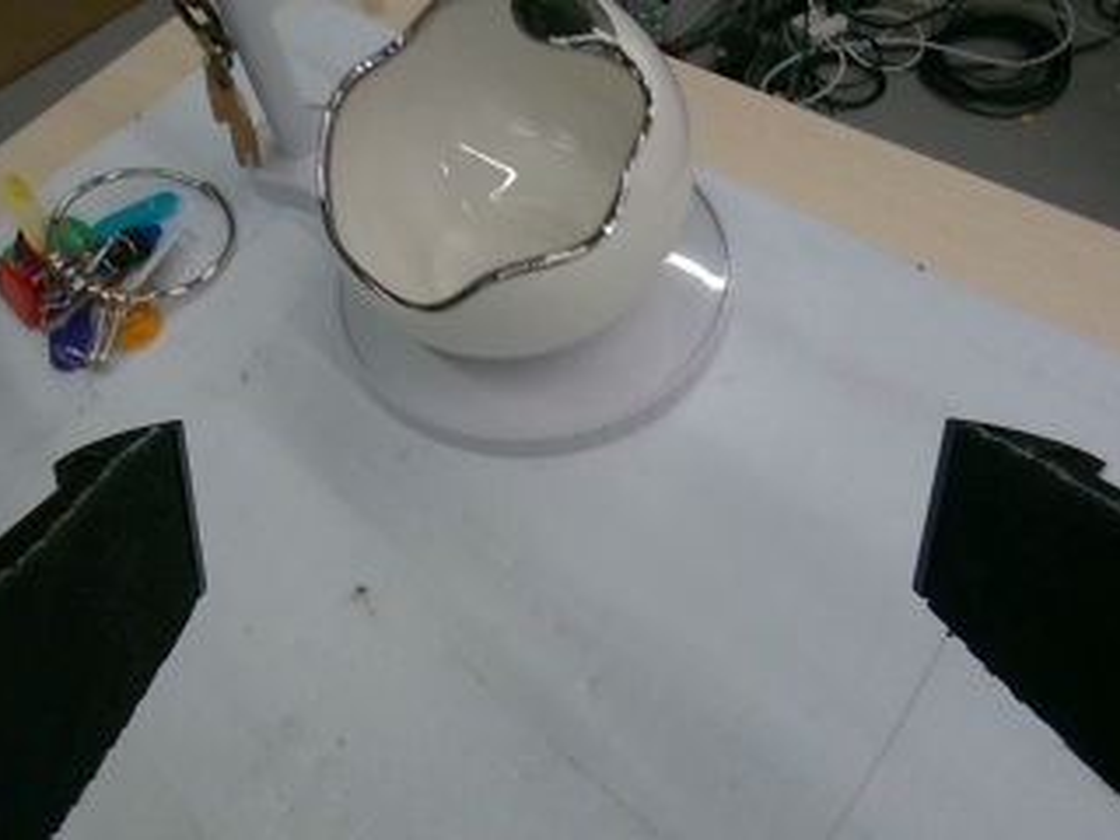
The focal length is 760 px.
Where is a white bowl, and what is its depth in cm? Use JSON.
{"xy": [505, 176], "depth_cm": 32.1}
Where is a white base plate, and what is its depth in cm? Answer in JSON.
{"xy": [551, 404], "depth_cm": 29.0}
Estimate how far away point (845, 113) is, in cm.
121.0
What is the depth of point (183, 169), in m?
0.404
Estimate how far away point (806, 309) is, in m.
0.310
